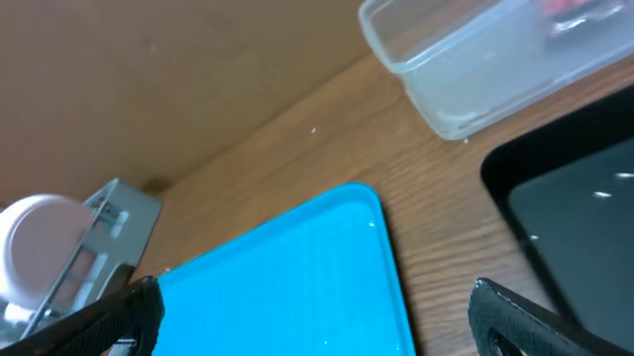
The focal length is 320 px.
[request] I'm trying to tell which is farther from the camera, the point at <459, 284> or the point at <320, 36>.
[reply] the point at <320, 36>
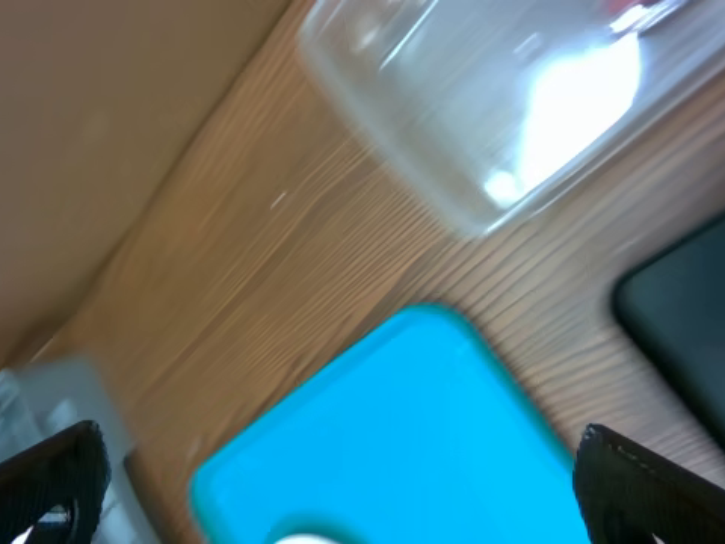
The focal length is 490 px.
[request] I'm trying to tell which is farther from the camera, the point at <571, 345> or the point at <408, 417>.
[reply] the point at <408, 417>
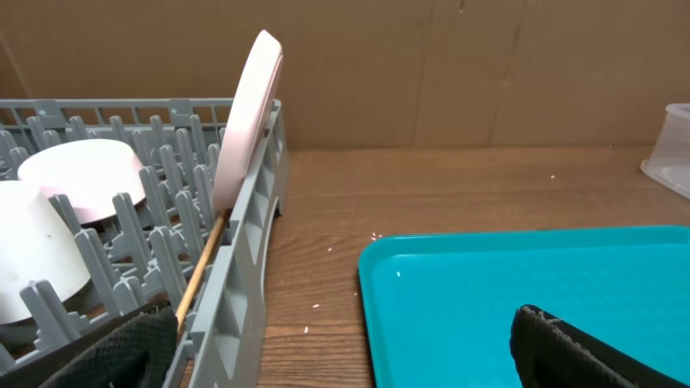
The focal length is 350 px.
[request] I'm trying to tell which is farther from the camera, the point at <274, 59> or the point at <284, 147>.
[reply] the point at <284, 147>
